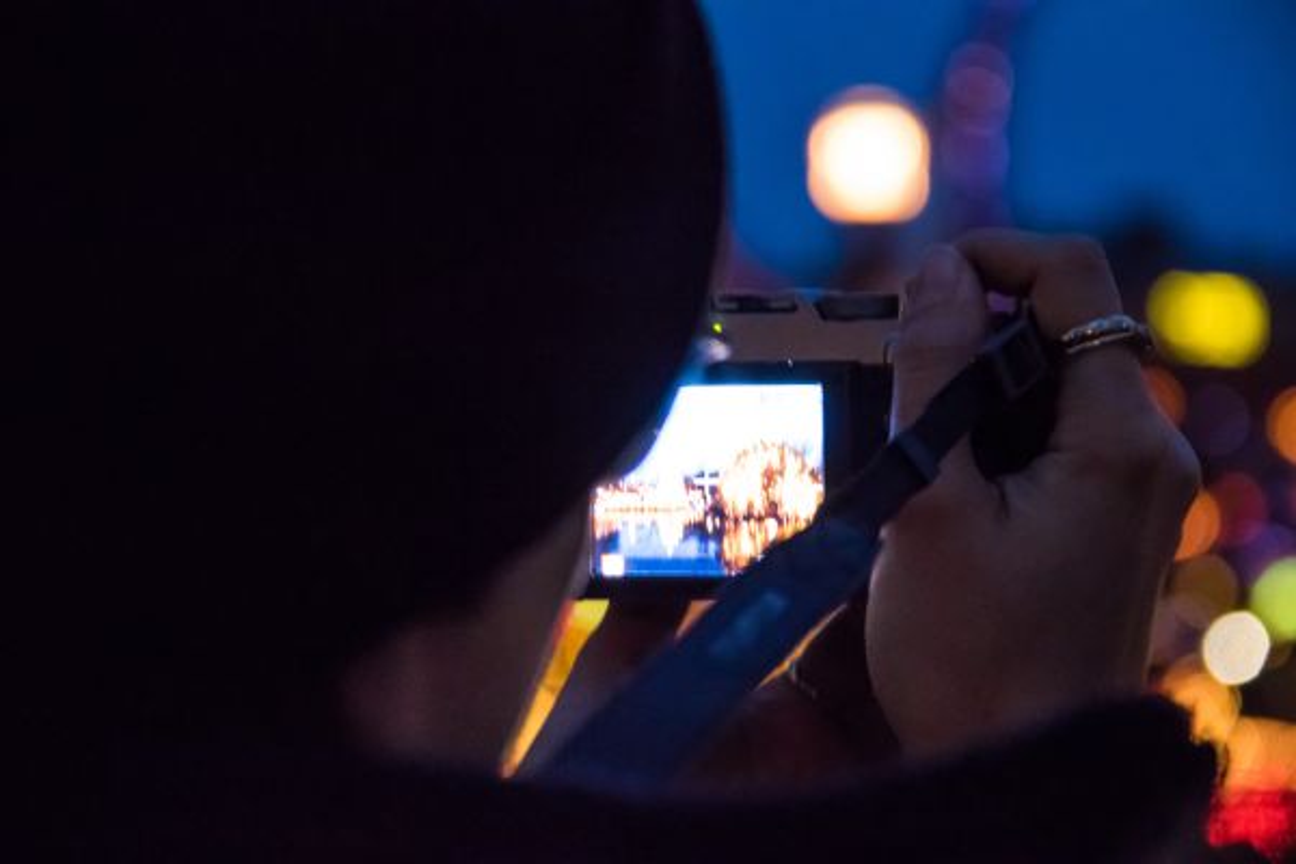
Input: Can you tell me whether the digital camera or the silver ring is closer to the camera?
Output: silver ring
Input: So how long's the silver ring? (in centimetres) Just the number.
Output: 1.9
